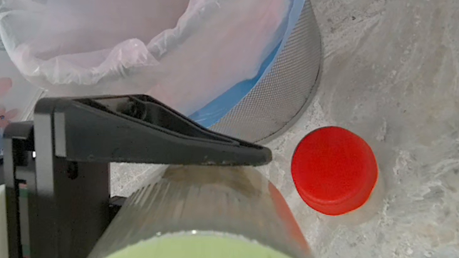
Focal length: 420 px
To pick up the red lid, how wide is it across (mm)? 71 mm
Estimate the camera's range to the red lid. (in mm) 359 mm
